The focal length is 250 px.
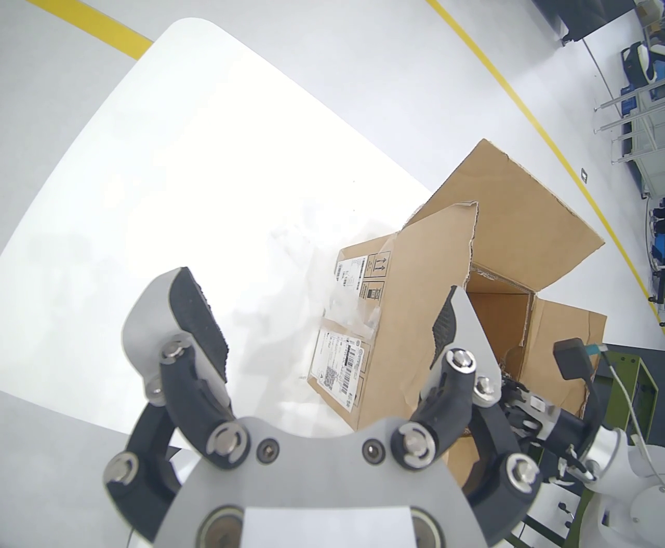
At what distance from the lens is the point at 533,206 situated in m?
0.277

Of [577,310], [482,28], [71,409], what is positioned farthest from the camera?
[482,28]

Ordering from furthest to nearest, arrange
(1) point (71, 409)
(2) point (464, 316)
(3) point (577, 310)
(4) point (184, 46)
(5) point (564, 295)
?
(5) point (564, 295), (3) point (577, 310), (4) point (184, 46), (1) point (71, 409), (2) point (464, 316)

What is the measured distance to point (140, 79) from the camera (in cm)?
32.5

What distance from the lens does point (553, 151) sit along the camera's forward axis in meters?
1.907

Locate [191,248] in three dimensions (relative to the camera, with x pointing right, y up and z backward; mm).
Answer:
(-190, 39, -353)

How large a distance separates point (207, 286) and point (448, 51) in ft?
6.562

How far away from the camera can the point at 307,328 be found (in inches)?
16.43

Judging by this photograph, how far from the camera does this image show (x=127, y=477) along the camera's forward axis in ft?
0.199

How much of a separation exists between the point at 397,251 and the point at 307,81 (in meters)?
1.172

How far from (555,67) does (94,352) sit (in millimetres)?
3569

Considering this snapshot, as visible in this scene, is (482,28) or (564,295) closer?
(482,28)

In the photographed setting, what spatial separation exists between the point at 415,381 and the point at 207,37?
1.806 feet

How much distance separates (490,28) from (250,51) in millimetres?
2316

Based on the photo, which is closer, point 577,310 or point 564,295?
point 577,310

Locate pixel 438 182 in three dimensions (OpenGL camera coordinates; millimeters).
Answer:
(643, 525, -1377)

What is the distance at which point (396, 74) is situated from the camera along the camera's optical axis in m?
1.271

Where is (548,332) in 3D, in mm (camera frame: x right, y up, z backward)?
(380, -96, -401)

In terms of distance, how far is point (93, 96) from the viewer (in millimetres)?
753

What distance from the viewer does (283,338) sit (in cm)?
40.2

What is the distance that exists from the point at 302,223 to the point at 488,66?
2137 mm

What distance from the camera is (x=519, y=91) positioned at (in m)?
1.731

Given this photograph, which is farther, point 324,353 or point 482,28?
point 482,28
